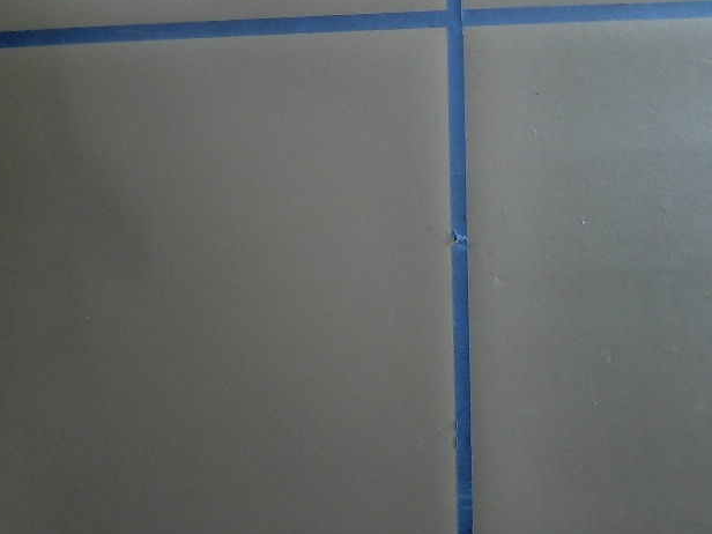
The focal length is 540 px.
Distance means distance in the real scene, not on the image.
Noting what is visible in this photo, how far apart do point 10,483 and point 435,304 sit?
11.66 inches

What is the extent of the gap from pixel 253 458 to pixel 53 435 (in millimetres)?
129

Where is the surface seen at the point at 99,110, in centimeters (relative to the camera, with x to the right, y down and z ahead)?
(-15.7, -9.6, 32.9)

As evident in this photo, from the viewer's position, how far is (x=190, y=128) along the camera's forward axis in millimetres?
329

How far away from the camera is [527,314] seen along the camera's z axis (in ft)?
1.09

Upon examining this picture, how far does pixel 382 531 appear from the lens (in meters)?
0.34

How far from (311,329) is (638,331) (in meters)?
0.20

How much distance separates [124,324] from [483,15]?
0.29 m

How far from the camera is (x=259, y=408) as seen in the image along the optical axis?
1.109 ft

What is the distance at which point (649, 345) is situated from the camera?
1.091 feet

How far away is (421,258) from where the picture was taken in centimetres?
33.2

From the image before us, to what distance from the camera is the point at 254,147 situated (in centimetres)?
32.9

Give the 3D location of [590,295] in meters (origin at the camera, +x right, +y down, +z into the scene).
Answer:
(0.144, 0.017, 0.332)

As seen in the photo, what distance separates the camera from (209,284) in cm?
33.4

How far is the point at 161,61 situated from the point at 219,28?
0.04 m

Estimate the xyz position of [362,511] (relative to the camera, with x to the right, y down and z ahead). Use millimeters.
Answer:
(4, 156, 340)

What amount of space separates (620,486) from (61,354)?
36.2cm

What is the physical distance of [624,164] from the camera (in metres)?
0.33
